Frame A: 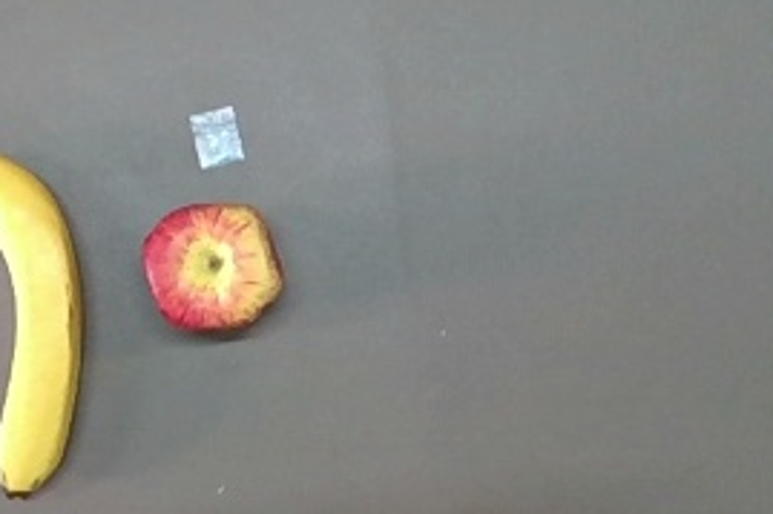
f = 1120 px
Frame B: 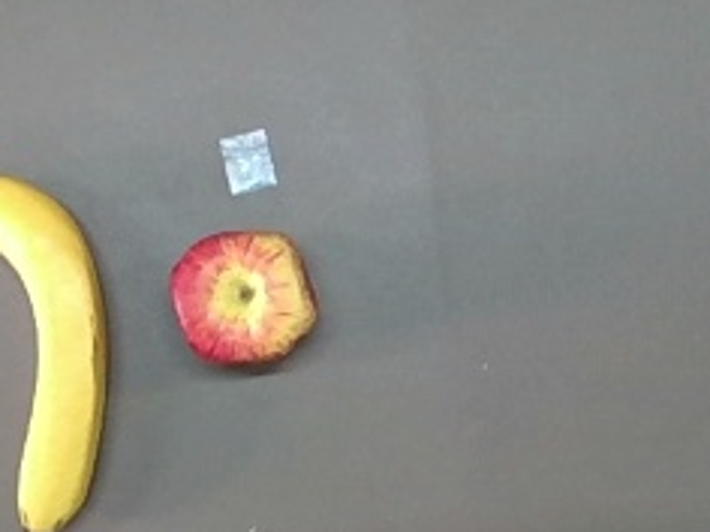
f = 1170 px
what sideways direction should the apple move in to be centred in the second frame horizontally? right
